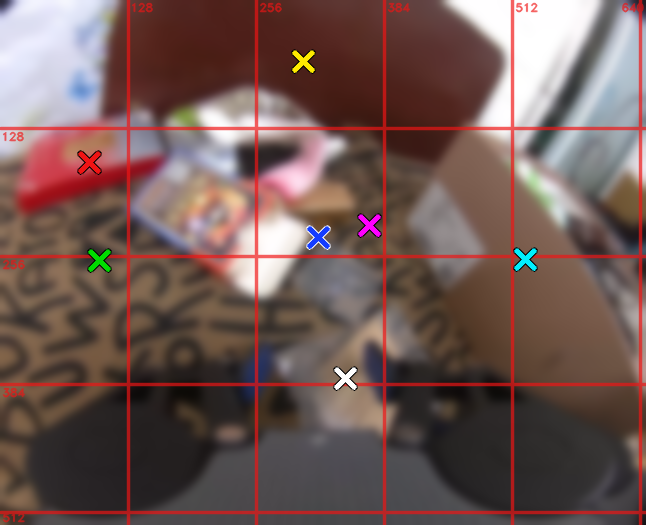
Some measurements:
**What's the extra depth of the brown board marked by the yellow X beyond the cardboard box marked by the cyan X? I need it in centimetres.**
approx. 9.7 cm

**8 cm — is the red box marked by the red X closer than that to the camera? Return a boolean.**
false

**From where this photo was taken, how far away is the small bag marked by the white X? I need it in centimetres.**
approx. 16.3 cm

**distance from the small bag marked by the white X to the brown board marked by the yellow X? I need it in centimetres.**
approx. 30.6 cm

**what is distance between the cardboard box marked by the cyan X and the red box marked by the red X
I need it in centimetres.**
approx. 33.5 cm

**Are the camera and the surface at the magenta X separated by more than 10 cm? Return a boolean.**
true

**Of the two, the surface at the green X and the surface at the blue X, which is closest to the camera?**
the surface at the green X

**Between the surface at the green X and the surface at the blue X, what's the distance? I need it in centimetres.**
approx. 16.5 cm

